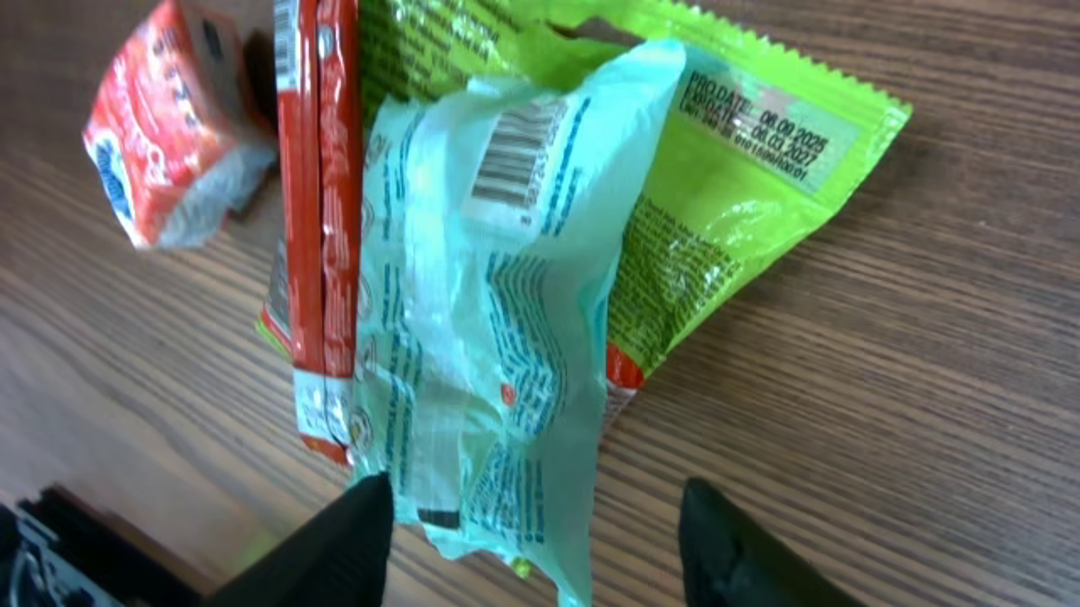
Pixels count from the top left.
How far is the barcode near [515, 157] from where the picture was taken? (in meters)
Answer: 0.10 meters
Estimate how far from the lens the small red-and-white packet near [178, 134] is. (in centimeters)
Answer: 16 centimeters
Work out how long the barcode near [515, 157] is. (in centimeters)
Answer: 2 centimeters
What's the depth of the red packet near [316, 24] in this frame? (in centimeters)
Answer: 15 centimeters
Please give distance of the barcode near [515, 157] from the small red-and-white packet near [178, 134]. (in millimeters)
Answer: 122 millimeters
